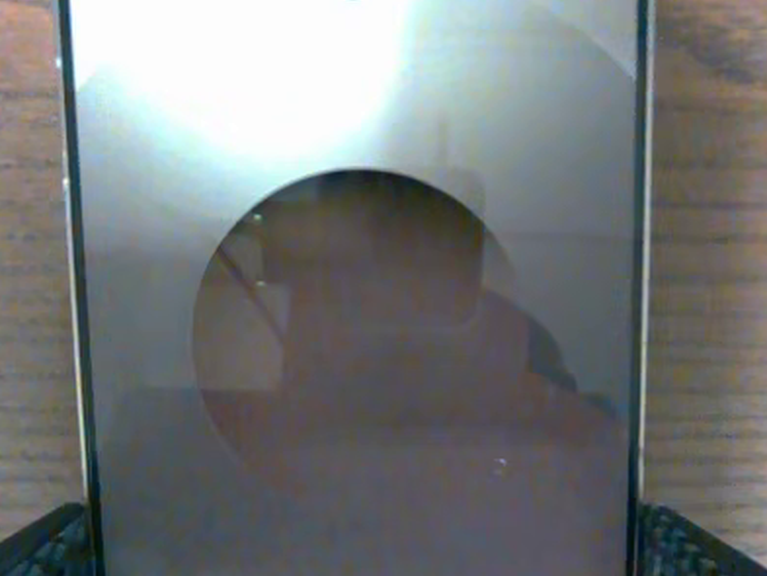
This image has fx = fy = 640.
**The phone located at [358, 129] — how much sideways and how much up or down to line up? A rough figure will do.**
left: 0 cm and up: 6 cm

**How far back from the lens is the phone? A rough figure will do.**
8 cm

